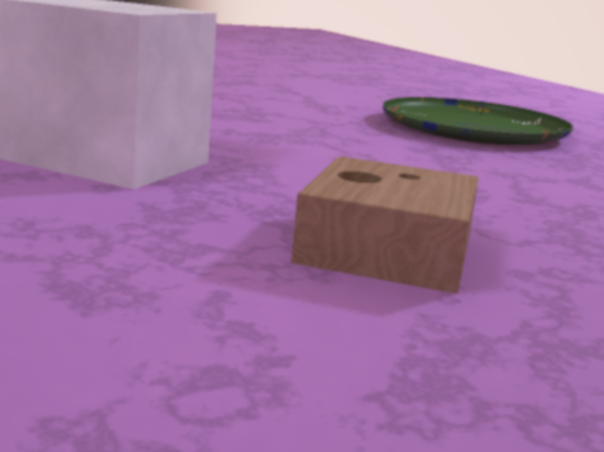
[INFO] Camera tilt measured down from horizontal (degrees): 18°
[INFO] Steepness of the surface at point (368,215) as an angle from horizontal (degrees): 90°
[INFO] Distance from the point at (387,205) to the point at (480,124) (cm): 33.1 centimeters
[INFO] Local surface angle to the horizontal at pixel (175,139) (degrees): 90°
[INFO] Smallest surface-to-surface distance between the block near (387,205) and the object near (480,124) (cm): 19.1 centimeters
